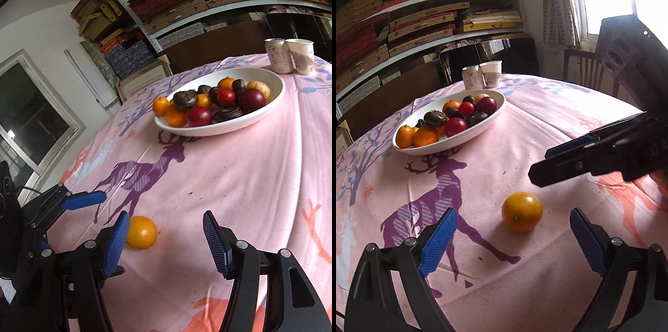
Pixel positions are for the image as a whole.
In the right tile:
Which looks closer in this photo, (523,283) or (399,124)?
(523,283)

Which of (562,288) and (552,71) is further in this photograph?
(552,71)

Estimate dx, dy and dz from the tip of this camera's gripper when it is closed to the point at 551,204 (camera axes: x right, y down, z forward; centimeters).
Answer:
(4.1, 0.3, 2.4)

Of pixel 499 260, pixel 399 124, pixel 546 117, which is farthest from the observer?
pixel 399 124

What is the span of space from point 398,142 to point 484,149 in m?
0.150

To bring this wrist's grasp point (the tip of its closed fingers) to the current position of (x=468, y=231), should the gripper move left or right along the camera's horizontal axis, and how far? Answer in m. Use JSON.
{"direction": "left", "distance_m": 0.045}

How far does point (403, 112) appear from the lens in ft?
1.547

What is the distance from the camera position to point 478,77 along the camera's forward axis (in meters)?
0.439

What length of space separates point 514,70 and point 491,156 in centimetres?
139.0

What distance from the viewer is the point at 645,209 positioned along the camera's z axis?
0.115 m

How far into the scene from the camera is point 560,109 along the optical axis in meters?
0.297

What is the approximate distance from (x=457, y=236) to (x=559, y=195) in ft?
0.387

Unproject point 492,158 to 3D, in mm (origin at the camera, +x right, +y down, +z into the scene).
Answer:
(-15, -11, 227)

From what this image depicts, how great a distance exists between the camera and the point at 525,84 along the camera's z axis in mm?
430

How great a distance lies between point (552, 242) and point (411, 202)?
0.604 feet

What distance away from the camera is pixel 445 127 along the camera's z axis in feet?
0.784

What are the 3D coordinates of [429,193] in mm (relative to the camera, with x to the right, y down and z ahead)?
(-99, 37, 197)

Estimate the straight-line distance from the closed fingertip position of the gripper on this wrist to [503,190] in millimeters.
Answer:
54

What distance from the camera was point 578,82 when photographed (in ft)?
2.565

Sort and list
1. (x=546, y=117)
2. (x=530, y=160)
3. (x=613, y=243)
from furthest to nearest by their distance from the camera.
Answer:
(x=546, y=117) > (x=530, y=160) > (x=613, y=243)

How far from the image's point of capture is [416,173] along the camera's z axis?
9.03 inches

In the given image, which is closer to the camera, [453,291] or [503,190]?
[453,291]

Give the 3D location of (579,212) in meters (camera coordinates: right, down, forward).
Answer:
(0.052, 0.032, 0.095)

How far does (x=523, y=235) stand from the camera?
13.7cm

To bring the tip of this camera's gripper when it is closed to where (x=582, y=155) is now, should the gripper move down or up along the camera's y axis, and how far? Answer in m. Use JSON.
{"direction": "up", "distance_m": 0.043}

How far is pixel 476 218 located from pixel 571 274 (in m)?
0.109

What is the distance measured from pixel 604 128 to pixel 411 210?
0.824ft
